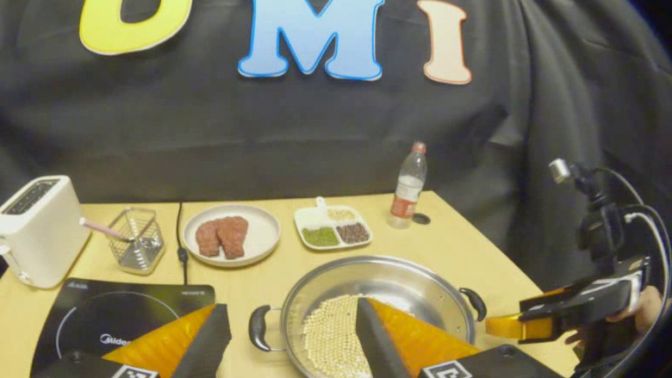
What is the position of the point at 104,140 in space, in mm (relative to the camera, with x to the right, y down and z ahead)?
(-584, -143, 512)

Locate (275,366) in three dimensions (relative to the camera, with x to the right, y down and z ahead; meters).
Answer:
(-0.072, 0.289, 0.311)

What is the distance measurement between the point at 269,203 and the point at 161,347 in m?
0.67

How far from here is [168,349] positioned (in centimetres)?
8.1

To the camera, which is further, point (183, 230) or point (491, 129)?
point (491, 129)

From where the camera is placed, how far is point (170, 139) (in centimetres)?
58.3

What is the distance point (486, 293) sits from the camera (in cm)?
47.7

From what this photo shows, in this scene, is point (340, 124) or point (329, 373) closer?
point (329, 373)

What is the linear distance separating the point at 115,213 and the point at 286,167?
505mm

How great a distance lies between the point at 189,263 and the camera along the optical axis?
1.577 ft

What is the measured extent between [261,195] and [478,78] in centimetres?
81.3

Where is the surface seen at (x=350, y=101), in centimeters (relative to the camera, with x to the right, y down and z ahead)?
(4.3, -25.6, 68.0)

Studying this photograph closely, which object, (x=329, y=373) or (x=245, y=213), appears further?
(x=245, y=213)

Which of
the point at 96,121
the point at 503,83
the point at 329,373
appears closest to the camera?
the point at 329,373

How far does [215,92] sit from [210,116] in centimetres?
6.9

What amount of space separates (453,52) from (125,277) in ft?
3.50

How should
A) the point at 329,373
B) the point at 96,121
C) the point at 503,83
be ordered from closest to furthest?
the point at 329,373, the point at 96,121, the point at 503,83

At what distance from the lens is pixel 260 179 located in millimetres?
717

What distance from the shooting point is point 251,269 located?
0.50 m

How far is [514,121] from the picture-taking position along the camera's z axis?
0.89 metres

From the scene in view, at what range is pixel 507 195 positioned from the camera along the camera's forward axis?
99.3 cm

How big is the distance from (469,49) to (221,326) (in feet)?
3.17

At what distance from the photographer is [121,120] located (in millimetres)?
509
